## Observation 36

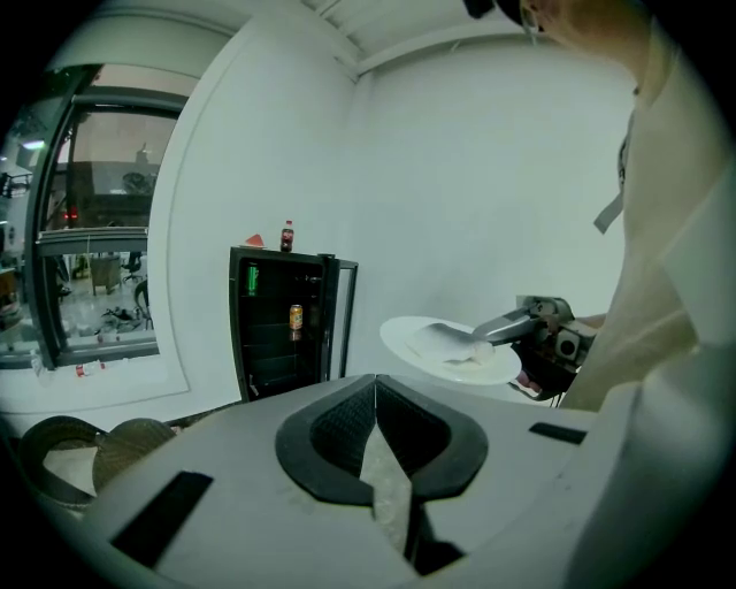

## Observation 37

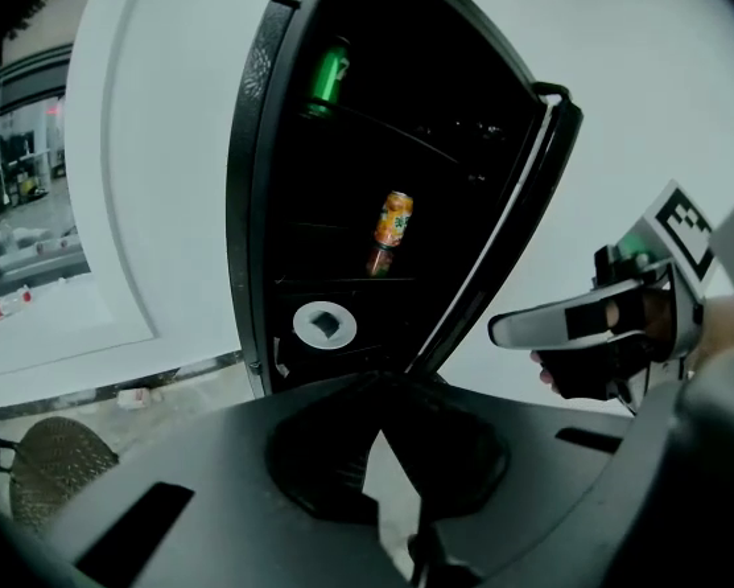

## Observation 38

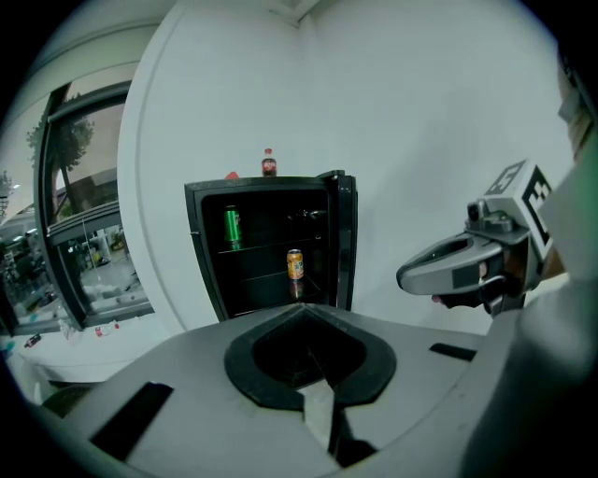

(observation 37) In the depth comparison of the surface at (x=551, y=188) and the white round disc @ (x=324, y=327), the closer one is the surface at (x=551, y=188).
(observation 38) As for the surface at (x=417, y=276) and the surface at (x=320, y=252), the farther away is the surface at (x=320, y=252).
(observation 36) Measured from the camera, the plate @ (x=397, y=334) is 18.8 cm away.
